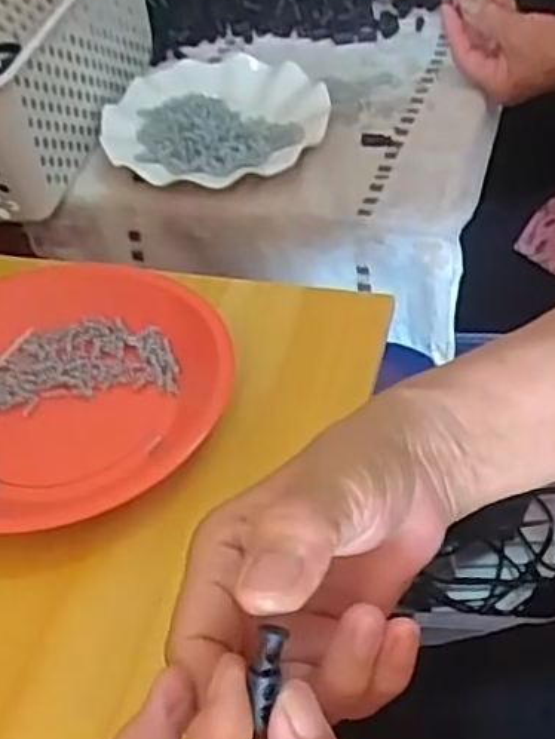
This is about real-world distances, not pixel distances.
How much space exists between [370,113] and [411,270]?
0.168 metres

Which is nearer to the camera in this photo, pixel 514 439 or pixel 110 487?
pixel 514 439

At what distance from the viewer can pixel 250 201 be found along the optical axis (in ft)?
2.199

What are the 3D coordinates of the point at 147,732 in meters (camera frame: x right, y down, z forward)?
(-0.034, 0.095, 0.214)

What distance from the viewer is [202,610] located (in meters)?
0.251

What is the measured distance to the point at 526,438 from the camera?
32.8 cm

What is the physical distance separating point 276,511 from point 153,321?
31.2 cm

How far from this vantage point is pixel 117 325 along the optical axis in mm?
534

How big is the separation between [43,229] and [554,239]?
1.413 ft

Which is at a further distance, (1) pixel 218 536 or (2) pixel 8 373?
(2) pixel 8 373

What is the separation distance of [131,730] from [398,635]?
0.089m

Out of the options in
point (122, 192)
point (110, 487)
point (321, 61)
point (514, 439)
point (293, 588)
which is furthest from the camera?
point (321, 61)

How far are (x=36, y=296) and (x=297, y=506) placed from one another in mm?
358

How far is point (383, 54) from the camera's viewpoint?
32.70 inches

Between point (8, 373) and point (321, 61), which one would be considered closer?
point (8, 373)

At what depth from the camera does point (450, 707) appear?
1.508 ft

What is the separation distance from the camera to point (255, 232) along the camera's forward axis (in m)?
0.685

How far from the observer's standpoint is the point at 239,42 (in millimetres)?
873

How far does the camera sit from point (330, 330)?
52.4cm

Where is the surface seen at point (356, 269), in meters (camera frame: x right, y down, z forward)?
(0.064, -0.076, 0.675)

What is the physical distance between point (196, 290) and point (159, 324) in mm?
30

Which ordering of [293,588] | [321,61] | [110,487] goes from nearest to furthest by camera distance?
[293,588], [110,487], [321,61]

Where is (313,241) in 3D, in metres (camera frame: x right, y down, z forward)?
(0.030, -0.096, 0.674)
